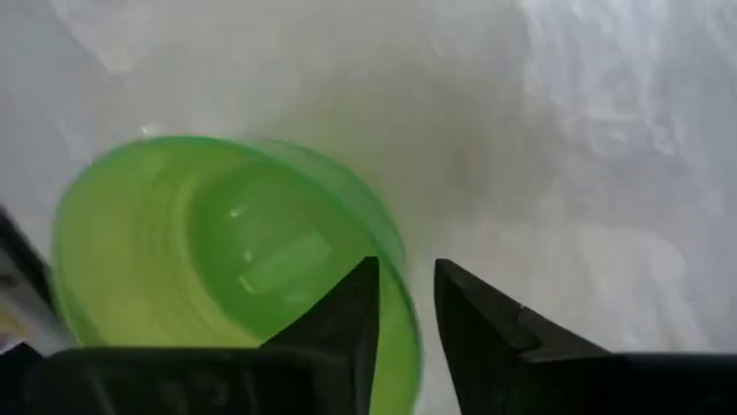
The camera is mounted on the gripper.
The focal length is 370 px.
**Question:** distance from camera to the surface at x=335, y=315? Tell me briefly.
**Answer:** From where the picture was taken, the surface at x=335, y=315 is about 2.8 inches away.

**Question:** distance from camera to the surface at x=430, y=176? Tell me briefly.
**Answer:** From where the picture was taken, the surface at x=430, y=176 is about 5.1 inches away.

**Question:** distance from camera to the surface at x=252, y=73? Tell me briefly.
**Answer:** From where the picture was taken, the surface at x=252, y=73 is about 5.2 inches away.

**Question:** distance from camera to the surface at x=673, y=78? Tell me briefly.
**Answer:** From where the picture was taken, the surface at x=673, y=78 is about 4.1 inches away.

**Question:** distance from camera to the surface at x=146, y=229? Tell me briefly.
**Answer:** From where the picture was taken, the surface at x=146, y=229 is about 6.0 inches away.

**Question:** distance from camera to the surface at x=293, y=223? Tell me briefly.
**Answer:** From where the picture was taken, the surface at x=293, y=223 is about 5.8 inches away.

